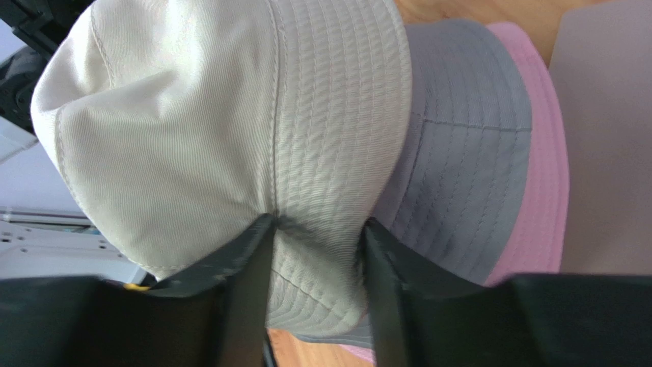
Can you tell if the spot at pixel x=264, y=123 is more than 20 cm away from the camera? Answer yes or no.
no
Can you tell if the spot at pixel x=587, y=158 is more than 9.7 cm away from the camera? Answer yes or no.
yes
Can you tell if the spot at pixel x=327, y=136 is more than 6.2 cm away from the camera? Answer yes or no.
yes
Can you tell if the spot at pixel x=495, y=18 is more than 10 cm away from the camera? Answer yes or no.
yes
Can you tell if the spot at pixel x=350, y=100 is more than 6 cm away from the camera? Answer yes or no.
yes
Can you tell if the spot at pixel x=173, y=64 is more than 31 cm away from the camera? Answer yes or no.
no
